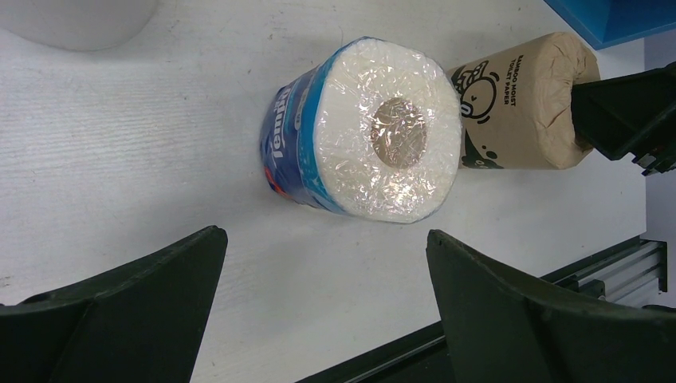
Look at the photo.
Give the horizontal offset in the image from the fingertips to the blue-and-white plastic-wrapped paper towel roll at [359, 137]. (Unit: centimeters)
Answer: Right: 1.7 cm.
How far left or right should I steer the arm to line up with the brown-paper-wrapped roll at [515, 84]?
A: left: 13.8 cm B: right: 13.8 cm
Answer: B: right: 13.8 cm
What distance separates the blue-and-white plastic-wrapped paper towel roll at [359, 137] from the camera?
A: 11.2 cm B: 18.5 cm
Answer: B: 18.5 cm
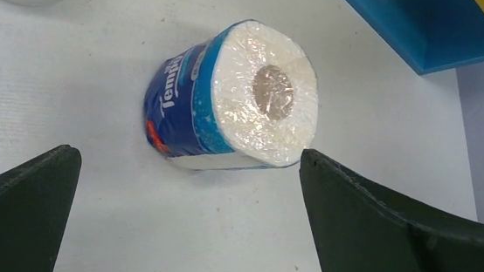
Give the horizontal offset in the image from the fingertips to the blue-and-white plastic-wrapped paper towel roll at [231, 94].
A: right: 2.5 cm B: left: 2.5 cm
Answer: A: right: 2.5 cm
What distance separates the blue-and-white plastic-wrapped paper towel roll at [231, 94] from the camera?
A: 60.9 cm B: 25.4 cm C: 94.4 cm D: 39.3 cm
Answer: B: 25.4 cm
